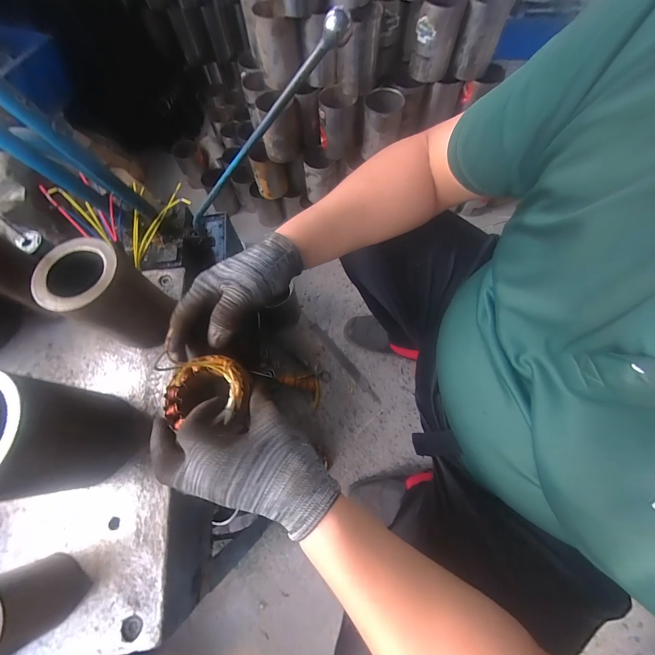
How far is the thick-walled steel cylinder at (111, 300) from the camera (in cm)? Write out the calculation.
Endpoints: (40, 259), (171, 315)
Real size ≈ 18.2 cm
Size in pixels = √((171 - 40)² + (315 - 259)²) = 142 px
Focal length ≈ 300 px
Distance from the camera = focal length × real size / size in pixels = 300 × 18.2 / 142 = 38.5 cm
